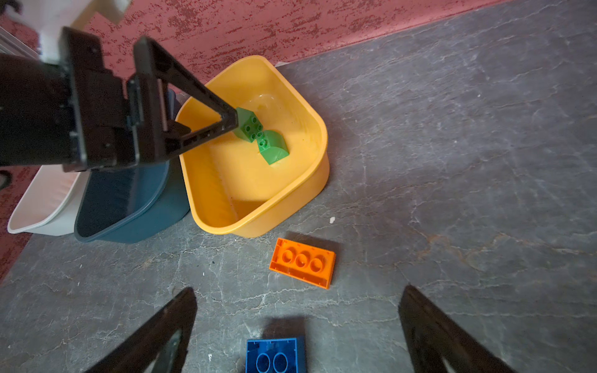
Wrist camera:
Prompt: Depth reading at the flat orange brick seen at x=302, y=262? Reply in plain English.
Response: Estimated at 21.4 centimeters.

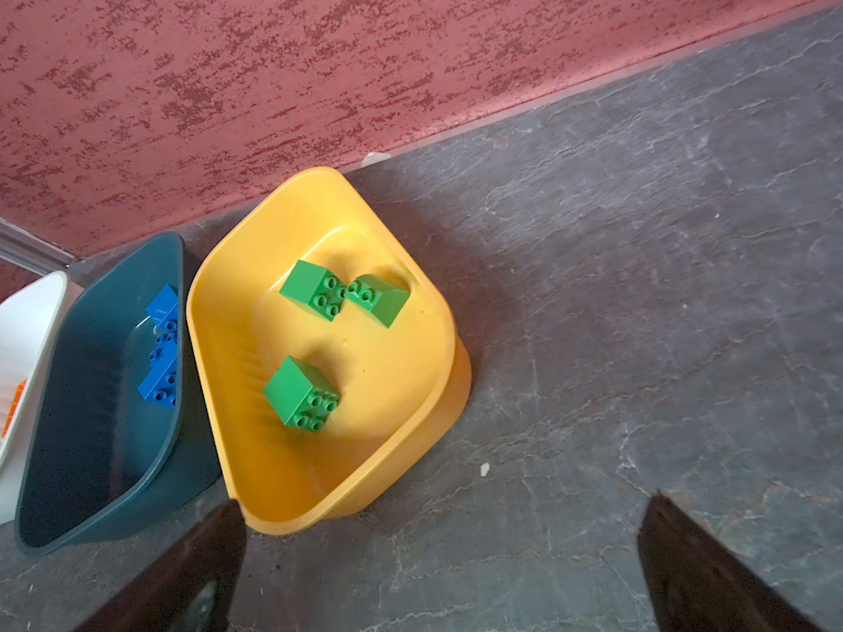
Prompt: Depth reading at the yellow plastic tub seen at x=267, y=474? Reply in plain English.
Response: Estimated at 25.7 centimeters.

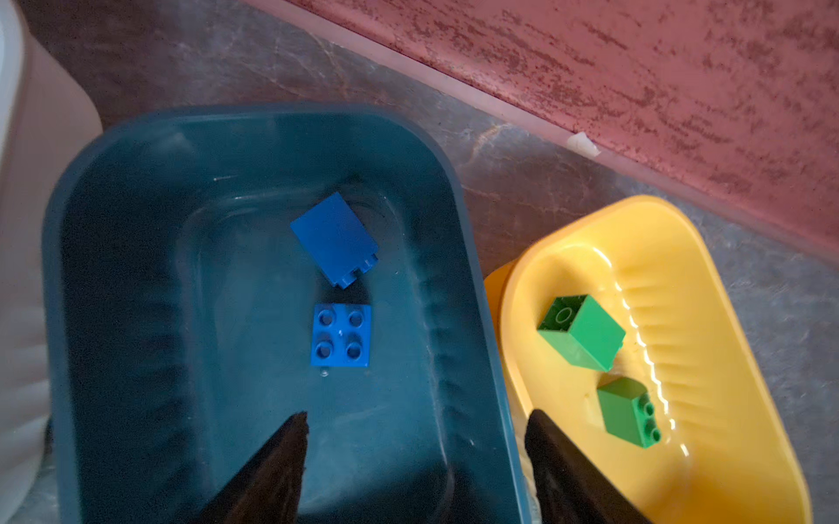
Prompt: Depth reading at the teal tub seen at x=114, y=272? Reply in plain English.
Response: Estimated at 12.4 centimeters.

